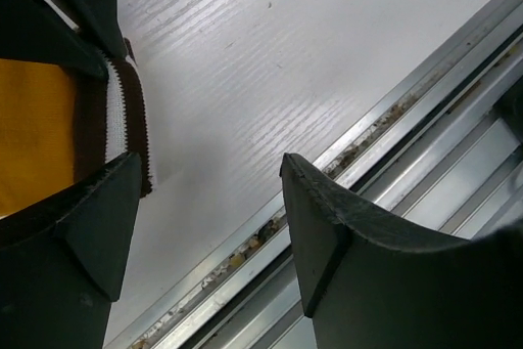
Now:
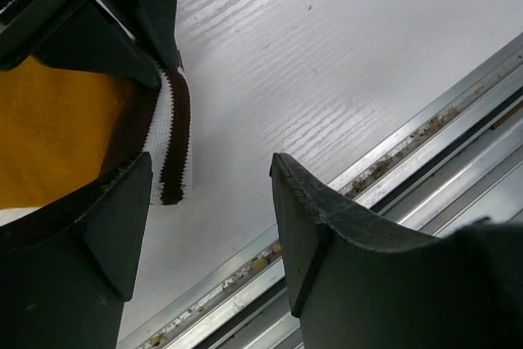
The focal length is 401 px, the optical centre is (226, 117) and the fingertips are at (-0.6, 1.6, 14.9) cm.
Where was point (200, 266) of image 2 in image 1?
[178, 266]
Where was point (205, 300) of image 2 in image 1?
[186, 301]
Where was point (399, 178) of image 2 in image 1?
[366, 166]
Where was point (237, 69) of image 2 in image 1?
[203, 68]
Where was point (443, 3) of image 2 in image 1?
out of view
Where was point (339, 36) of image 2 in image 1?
[300, 31]
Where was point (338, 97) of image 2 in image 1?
[302, 90]
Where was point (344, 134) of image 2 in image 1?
[311, 126]
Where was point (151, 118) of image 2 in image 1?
[105, 112]
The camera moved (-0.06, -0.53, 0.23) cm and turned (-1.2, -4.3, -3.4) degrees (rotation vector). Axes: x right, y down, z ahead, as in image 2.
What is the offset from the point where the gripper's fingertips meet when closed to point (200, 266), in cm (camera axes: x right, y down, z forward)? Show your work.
Same point in image 1: (178, 266)
Lens distortion: small
With the camera's turn undone = (178, 266) rotated by (1.2, 4.3, 3.4) degrees = (200, 253)
Parallax in y = 253 - 266 = -13 px
Pixels from centre = 253 - 117 = 136 px
Depth = (focal length × move down - pixels from centre × move ahead) / parallax = (401 × (-0.53) - 136 × 0.23) / (-13) = (-212.53 - 31.28) / (-13) = -243.81 / (-13) = 18.8 cm
Right of the camera = (x - centre x) × depth / focal length = (200 - 226) × 18.8 / 401 = -1.2 cm
Down from the camera = (y - centre y) × depth / focal length = (266 - 117) × 18.8 / 401 = 7.0 cm
Offset = (right, down, depth) - fingertips = (-1.2, 7.0, 18.8) - (-0.6, 1.6, 14.9) = (-0.6, 5.4, 3.9) cm
Between the fingers? no
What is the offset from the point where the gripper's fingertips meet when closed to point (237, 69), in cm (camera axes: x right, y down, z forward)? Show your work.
Same point in image 1: (203, 68)
Lens distortion: small, but there's too little parallax to triangulate reliably
Depth by eye ≈ 19.7 cm
Right of the camera = (x - centre x) × depth / focal length = (237 - 226) × 19.7 / 401 = 0.5 cm
Down from the camera = (y - centre y) × depth / focal length = (69 - 117) × 19.7 / 401 = -2.4 cm
Offset = (right, down, depth) - fingertips = (0.5, -2.4, 19.7) - (-0.6, 1.6, 14.9) = (1.1, -4.0, 4.8) cm
Between the fingers? no
